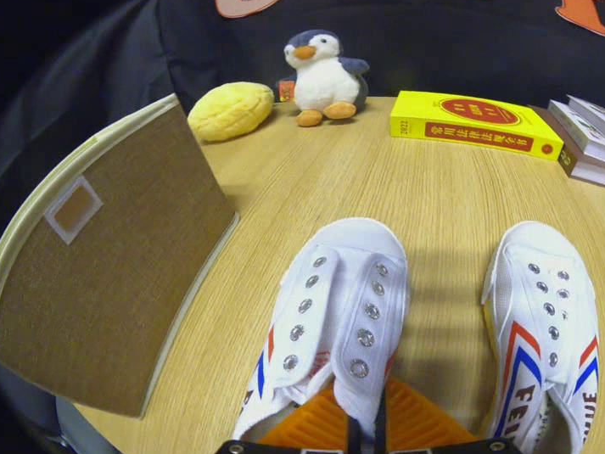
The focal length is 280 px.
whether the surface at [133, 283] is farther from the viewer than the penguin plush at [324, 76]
No

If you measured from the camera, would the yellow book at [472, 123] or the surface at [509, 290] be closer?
The surface at [509, 290]

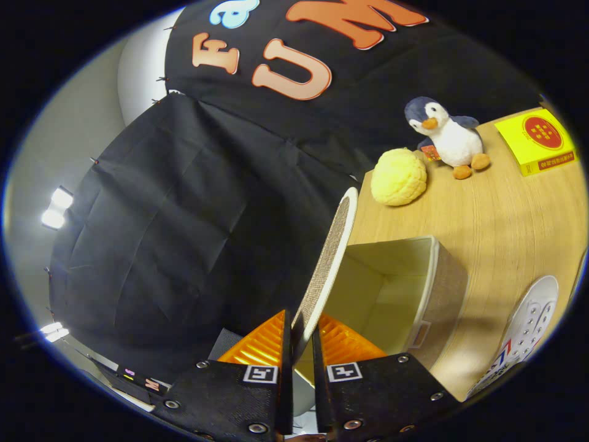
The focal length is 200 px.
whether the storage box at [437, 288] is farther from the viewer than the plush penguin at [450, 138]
No

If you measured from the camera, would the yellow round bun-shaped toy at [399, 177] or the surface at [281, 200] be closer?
The yellow round bun-shaped toy at [399, 177]

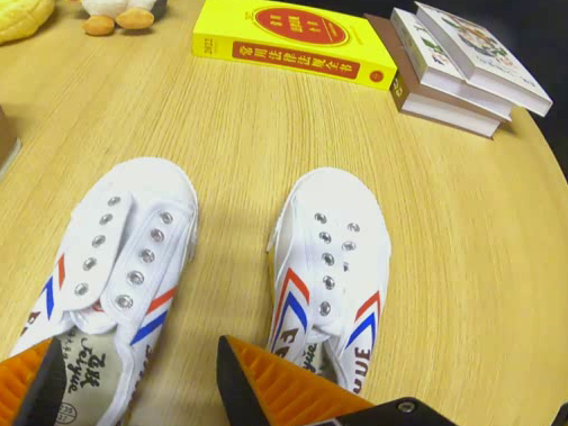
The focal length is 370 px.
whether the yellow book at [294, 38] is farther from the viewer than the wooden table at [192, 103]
Yes

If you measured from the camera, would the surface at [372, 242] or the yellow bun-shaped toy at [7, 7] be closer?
The surface at [372, 242]

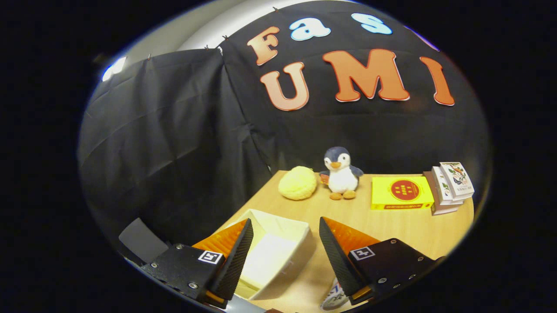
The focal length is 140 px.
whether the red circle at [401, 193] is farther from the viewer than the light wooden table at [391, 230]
Yes

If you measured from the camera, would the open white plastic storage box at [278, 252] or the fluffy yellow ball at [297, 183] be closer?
The open white plastic storage box

